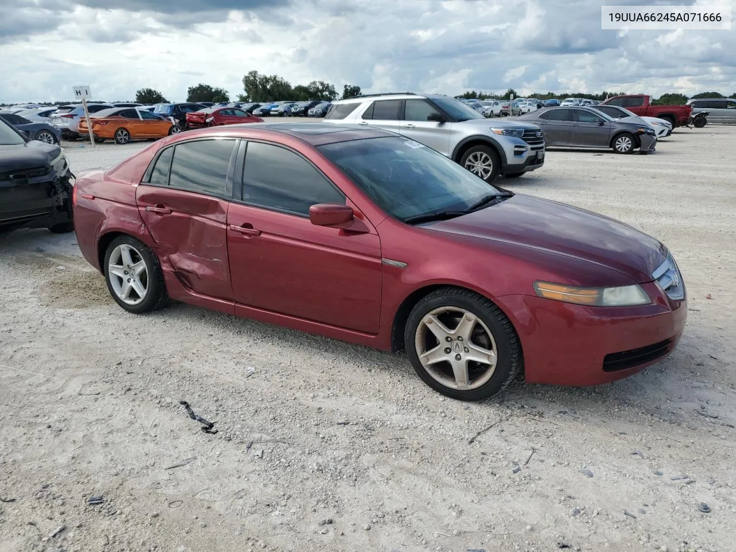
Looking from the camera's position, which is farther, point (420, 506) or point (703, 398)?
point (703, 398)

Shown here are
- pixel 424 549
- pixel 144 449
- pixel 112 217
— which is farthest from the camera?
pixel 112 217

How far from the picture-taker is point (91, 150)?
21.3m

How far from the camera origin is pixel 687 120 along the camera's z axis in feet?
94.6

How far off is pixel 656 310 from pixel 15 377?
3.97 m

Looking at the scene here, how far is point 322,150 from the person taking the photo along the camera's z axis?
415 cm

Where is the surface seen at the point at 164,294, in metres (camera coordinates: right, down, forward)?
(-1.63, 0.15, 4.98)

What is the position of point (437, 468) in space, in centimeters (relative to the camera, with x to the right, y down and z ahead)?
(34, 95, 304)

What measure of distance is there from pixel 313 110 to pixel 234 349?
4974 cm

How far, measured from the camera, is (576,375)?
3367 mm

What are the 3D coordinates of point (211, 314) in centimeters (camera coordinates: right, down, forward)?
(-131, 32, 517)

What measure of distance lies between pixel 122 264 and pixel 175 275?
71 cm

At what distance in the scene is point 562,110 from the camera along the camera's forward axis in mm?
18688

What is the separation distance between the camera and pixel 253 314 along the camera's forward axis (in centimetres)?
436

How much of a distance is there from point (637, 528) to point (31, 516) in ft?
8.57

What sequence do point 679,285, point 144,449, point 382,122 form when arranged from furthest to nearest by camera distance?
1. point 382,122
2. point 679,285
3. point 144,449

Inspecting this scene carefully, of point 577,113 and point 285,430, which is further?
point 577,113

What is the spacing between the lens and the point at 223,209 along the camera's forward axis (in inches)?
171

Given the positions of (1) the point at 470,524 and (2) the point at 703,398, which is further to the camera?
(2) the point at 703,398

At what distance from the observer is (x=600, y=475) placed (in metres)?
2.97

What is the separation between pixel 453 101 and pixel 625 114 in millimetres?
9490

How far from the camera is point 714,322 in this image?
4809mm

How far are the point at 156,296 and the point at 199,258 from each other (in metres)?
0.68
